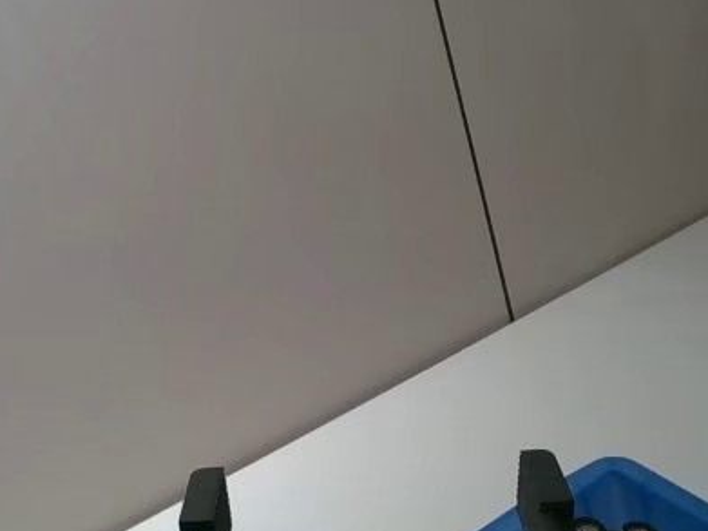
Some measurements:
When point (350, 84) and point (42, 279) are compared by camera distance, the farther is point (350, 84).
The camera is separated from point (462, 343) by 64 centimetres.
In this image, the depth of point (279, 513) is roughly 49 centimetres.
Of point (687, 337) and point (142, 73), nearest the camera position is point (142, 73).
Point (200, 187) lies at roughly 50 centimetres from the camera.
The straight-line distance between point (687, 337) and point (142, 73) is 45 centimetres.
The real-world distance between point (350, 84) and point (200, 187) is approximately 14 centimetres.
